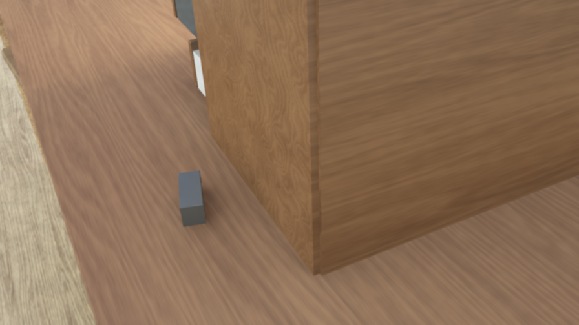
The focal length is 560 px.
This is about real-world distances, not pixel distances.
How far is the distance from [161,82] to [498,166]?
52.2cm

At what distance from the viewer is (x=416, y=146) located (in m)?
0.477

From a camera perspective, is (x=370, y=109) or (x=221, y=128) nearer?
(x=370, y=109)

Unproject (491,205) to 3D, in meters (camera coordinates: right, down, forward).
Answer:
(0.205, 0.044, 0.571)

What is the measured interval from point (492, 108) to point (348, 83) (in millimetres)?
161

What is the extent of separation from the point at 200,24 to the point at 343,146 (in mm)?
264

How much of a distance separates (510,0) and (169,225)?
0.378m

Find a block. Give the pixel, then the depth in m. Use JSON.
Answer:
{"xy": [191, 198], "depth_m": 0.569}

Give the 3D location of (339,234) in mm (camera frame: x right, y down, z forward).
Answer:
(44, 63, 490)

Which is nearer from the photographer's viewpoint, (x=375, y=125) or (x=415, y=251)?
(x=375, y=125)

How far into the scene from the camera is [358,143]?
1.464ft

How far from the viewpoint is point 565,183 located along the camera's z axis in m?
0.605

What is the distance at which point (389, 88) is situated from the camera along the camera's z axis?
43.2cm

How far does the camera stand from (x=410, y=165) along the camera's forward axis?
0.486 meters

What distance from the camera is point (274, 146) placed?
50.5 cm

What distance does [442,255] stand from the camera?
20.59 inches

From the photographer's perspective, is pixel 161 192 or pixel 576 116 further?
pixel 161 192

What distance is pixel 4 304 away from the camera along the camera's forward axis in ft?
4.979
